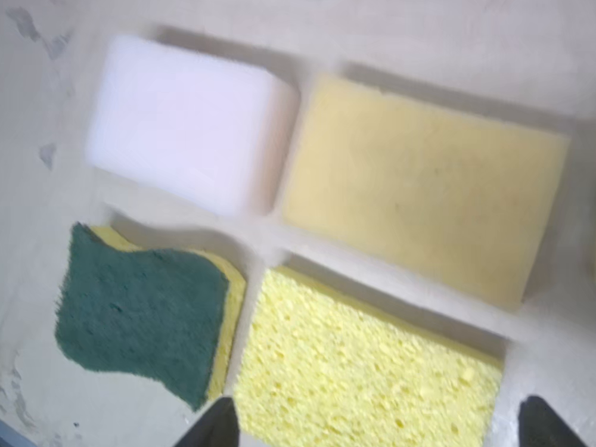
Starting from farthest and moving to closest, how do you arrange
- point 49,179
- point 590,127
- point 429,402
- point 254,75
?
point 49,179
point 254,75
point 429,402
point 590,127

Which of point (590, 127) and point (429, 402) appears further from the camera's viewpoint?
point (429, 402)

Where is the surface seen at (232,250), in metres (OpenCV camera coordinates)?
(-0.035, 0.014, 0.248)

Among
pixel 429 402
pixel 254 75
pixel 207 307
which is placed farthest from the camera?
pixel 207 307

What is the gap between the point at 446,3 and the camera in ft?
0.596

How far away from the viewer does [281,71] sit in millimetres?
229

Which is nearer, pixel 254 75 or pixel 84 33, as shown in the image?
pixel 254 75

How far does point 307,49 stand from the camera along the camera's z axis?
0.724ft

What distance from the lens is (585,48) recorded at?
0.151 meters

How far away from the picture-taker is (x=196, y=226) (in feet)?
0.854

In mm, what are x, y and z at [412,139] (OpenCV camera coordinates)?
(52, -35, 173)

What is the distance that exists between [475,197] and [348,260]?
0.076 meters

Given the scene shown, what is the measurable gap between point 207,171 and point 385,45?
111mm

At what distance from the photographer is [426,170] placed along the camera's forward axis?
0.565 feet

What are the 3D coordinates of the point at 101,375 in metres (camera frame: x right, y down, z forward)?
(-0.120, 0.089, 0.294)

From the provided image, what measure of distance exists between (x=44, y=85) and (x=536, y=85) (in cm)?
32.4

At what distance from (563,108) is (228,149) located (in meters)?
0.163

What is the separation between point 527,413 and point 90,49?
323mm

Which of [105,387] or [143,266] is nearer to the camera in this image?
[143,266]

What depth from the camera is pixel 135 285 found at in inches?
9.89

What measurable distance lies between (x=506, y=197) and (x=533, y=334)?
6.1 centimetres

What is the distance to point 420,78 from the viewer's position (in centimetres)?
18.9

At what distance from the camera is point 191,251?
26.1cm
